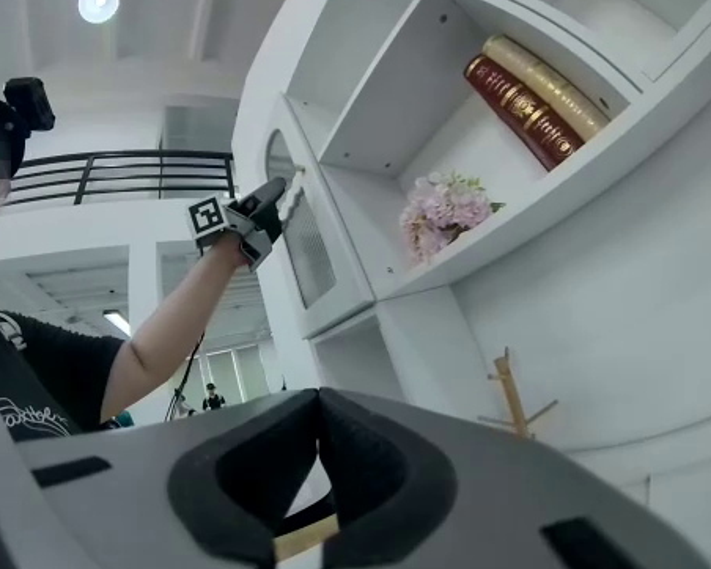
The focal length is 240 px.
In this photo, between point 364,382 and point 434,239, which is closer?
point 434,239

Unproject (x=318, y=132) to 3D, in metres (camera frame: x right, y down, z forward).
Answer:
(-0.082, -0.374, 0.514)

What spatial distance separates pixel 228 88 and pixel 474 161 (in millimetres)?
4115

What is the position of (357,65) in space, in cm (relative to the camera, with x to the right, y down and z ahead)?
(2.8, -62.3, 52.8)

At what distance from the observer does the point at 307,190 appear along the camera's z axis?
47.2cm

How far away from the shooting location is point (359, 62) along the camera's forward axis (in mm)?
519

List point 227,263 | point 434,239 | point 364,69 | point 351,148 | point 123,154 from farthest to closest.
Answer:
1. point 123,154
2. point 364,69
3. point 351,148
4. point 227,263
5. point 434,239

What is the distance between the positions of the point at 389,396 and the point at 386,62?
0.742m

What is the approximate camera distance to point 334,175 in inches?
18.23

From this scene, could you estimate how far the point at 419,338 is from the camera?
15.48 inches

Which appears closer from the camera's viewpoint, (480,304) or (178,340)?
(178,340)

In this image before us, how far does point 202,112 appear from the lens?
2.524 m

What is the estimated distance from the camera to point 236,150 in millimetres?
1998

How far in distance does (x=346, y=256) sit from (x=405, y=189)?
307 mm

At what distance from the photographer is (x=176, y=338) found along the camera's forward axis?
321mm

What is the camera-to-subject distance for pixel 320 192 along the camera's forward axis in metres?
0.437

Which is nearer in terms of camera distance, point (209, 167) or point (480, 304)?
point (480, 304)

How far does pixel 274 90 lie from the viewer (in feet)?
3.719

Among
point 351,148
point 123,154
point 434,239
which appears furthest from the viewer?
point 123,154

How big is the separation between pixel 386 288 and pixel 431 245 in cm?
9.9

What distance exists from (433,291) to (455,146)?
317 millimetres

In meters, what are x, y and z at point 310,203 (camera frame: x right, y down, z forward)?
(-0.090, -0.167, 0.464)

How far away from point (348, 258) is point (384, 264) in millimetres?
70
